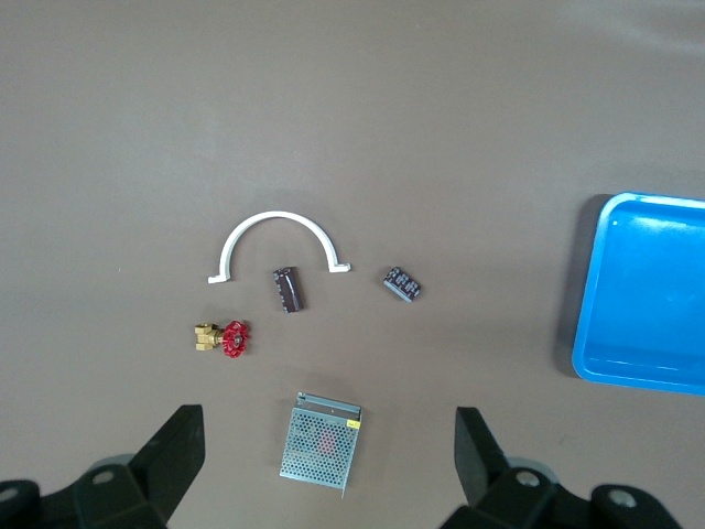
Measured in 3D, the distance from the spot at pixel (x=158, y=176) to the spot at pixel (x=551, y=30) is 22.6 inches.
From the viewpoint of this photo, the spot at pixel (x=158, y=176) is 23.9 inches away.
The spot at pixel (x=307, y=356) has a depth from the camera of 25.0 inches.
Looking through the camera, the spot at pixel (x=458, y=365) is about 24.7 inches away.
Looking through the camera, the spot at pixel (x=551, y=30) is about 22.2 inches away.
